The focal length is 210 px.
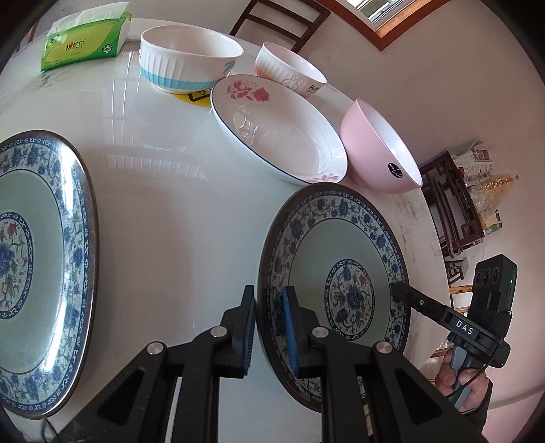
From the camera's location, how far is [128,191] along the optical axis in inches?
4.75

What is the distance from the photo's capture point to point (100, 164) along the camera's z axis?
0.369ft

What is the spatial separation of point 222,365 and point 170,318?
0.063m

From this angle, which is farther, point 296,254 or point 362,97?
point 362,97

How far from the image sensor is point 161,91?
165 millimetres

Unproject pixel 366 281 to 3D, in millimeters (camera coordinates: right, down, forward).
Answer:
(98, 47, 192)

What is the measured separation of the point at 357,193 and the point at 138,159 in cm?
20.1

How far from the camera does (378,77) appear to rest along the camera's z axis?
0.878m

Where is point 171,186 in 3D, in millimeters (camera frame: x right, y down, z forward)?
(-72, -36, 140)

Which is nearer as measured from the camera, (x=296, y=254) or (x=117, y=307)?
(x=117, y=307)

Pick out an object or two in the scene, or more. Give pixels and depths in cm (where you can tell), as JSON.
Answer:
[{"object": "blue-striped bowl", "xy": [187, 57]}, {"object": "blue-patterned plate", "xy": [340, 258], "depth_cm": 18.3}, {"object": "rose plate", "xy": [276, 129], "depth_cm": 23.0}, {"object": "green tissue pack", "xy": [85, 37]}, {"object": "white table", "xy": [177, 218], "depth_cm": 13.4}, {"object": "rabbit bowl", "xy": [290, 69], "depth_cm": 20.5}]

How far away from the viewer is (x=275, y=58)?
197mm

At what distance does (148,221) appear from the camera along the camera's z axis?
12.2 centimetres

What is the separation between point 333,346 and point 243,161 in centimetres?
16.8

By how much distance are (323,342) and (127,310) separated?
4.23 inches

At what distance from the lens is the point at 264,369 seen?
125 millimetres

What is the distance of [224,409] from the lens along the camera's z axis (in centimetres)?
10.0

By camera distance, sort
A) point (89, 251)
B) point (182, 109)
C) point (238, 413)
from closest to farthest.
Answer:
point (89, 251) < point (238, 413) < point (182, 109)
